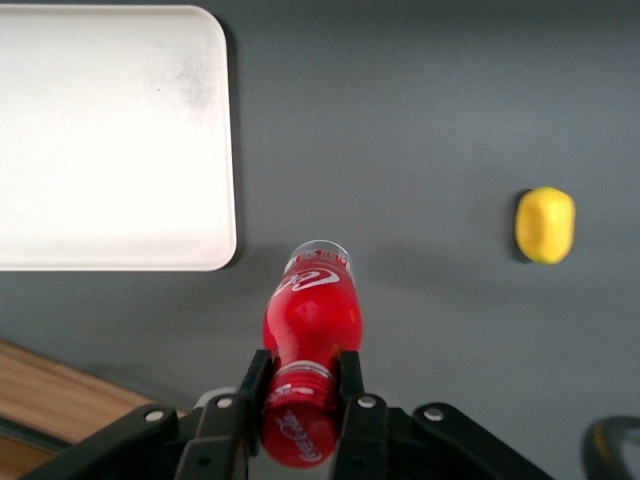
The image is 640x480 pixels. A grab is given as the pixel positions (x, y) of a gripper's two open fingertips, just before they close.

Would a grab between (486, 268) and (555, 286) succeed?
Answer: No

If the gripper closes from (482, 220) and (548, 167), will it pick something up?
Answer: No

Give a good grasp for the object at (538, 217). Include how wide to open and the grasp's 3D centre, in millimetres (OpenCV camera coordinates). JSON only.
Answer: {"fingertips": [[502, 227], [579, 220]], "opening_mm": 84, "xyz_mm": [233, -18, 413]}

